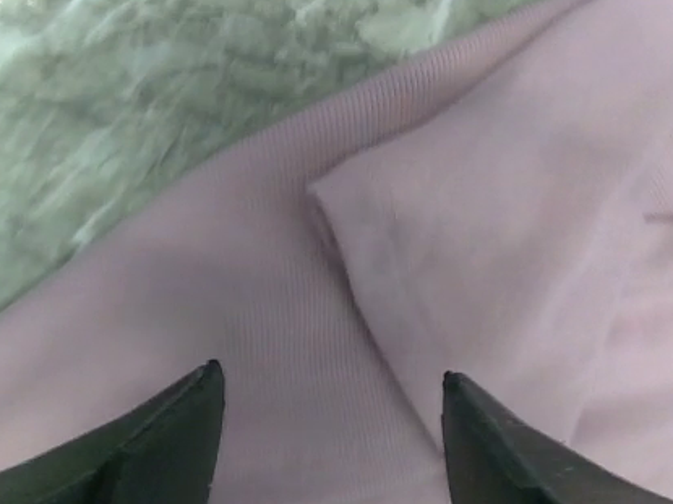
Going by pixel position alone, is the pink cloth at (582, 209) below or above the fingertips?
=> above
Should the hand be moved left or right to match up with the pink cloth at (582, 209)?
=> right
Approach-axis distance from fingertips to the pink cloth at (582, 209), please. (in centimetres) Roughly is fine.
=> 8cm
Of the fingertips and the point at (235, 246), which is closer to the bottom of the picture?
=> the fingertips
